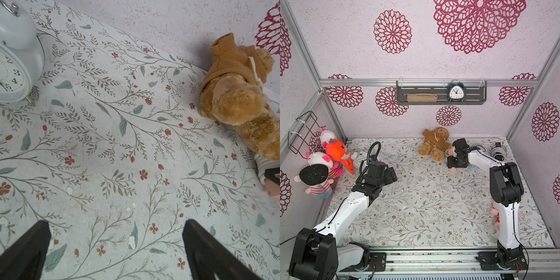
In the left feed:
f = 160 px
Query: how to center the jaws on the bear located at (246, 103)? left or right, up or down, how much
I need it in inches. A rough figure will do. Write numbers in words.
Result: Right: eight inches and up: one inch
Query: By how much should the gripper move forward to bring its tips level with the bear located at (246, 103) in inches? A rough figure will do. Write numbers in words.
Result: Seven inches
